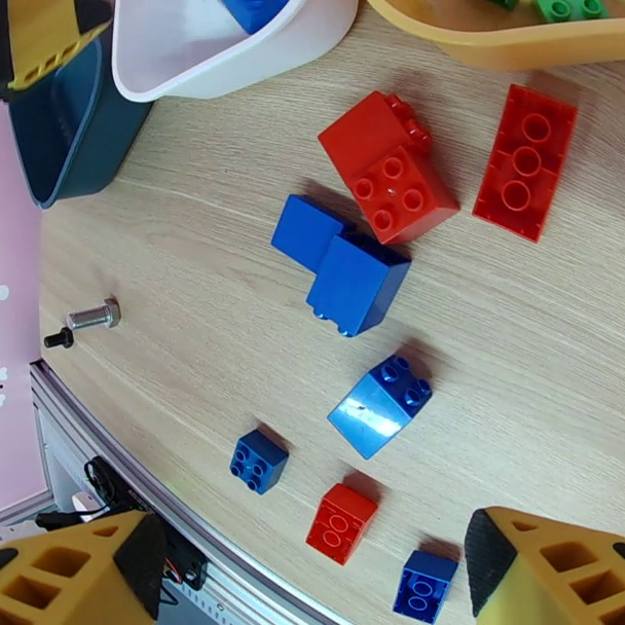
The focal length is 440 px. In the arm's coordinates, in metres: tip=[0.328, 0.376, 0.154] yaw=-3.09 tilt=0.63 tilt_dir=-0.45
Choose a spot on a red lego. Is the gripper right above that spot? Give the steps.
Red lego: pixel (536, 129)
Spot straight below the gripper: (468, 374)
Gap right in the image ~ 0.034 m
Gap up in the image ~ 0.118 m
Image right, in the arm's axes = (cos(yaw), sin(yaw)) = (cos(-3.09), sin(-3.09)) = (-0.999, -0.052)
Image up, in the arm's axes = (-sin(yaw), cos(yaw)) = (0.052, -0.999)
Move = gap right * image right + gap up * image up = 0.034 * (-0.999, -0.052) + 0.118 * (0.052, -0.999) = (-0.028, -0.120) m
Target = tip + move = (0.328, 0.376) + (-0.028, -0.120) = (0.300, 0.256) m
Length of the move = sqrt((-0.028)**2 + (-0.120)**2) = 0.123 m
Lined up (within 0.02 m)? 0.123 >= 0.02, so no
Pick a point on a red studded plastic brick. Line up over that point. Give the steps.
Red studded plastic brick: pixel (402, 196)
Spot straight below the gripper: (468, 374)
Gap right in the image ~ -0.022 m
Gap up in the image ~ 0.084 m
Image right, in the arm's axes = (cos(yaw), sin(yaw)) = (cos(-3.09), sin(-3.09)) = (-0.999, -0.052)
Image up, in the arm's axes = (-sin(yaw), cos(yaw)) = (0.052, -0.999)
Move = gap right * image right + gap up * image up = -0.022 * (-0.999, -0.052) + 0.084 * (0.052, -0.999) = (0.026, -0.083) m
Target = tip + move = (0.328, 0.376) + (0.026, -0.083) = (0.354, 0.293) m
Length of the move = sqrt(0.026**2 + (-0.083)**2) = 0.087 m
Lined up to begin with (within 0.02 m)? 0.087 >= 0.02, so no
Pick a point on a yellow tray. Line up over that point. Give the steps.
Yellow tray: pixel (487, 35)
Spot straight below the gripper: (468, 374)
Gap right in the image ~ 0.023 m
Gap up in the image ~ 0.141 m
Image right, in the arm's axes = (cos(yaw), sin(yaw)) = (cos(-3.09), sin(-3.09)) = (-0.999, -0.052)
Image up, in the arm's axes = (-sin(yaw), cos(yaw)) = (0.052, -0.999)
Move = gap right * image right + gap up * image up = 0.023 * (-0.999, -0.052) + 0.141 * (0.052, -0.999) = (-0.016, -0.142) m
Target = tip + move = (0.328, 0.376) + (-0.016, -0.142) = (0.312, 0.234) m
Length of the move = sqrt((-0.016)**2 + (-0.142)**2) = 0.143 m
Lined up to begin with (within 0.02 m)? 0.143 >= 0.02, so no
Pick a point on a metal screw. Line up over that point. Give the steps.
Metal screw: pixel (105, 316)
Spot straight below the gripper: (468, 374)
Gap right in the image ~ -0.309 m
Gap up in the image ~ 0.006 m
Image right, in the arm's axes = (cos(yaw), sin(yaw)) = (cos(-3.09), sin(-3.09)) = (-0.999, -0.052)
Image up, in the arm's axes = (-sin(yaw), cos(yaw)) = (0.052, -0.999)
Move = gap right * image right + gap up * image up = -0.309 * (-0.999, -0.052) + 0.006 * (0.052, -0.999) = (0.309, 0.010) m
Target = tip + move = (0.328, 0.376) + (0.309, 0.010) = (0.637, 0.386) m
Length of the move = sqrt(0.309**2 + 0.010**2) = 0.309 m
Lined up to begin with (within 0.02 m)? 0.309 >= 0.02, so no
